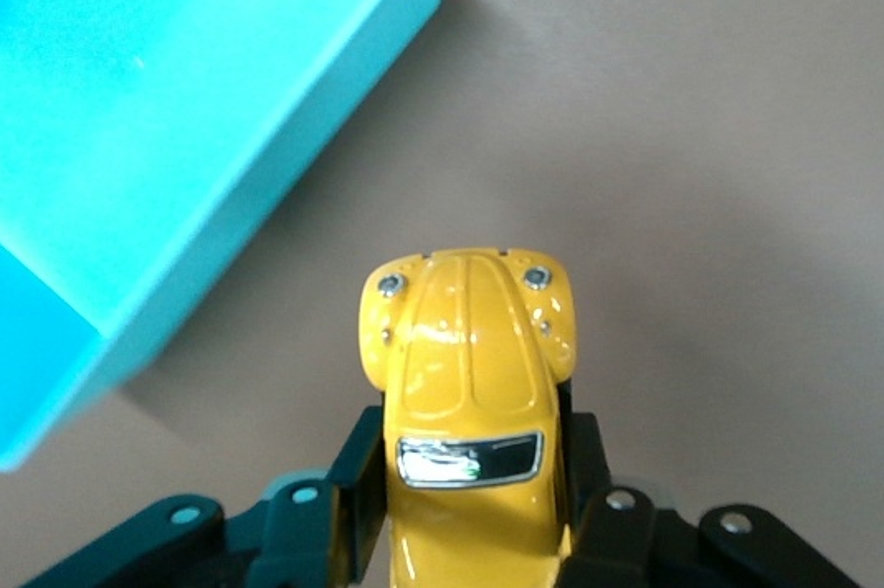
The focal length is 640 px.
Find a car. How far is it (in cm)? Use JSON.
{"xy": [468, 331], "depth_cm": 13.7}
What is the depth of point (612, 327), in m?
0.360
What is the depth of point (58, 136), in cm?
37.9
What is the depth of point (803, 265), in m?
0.341
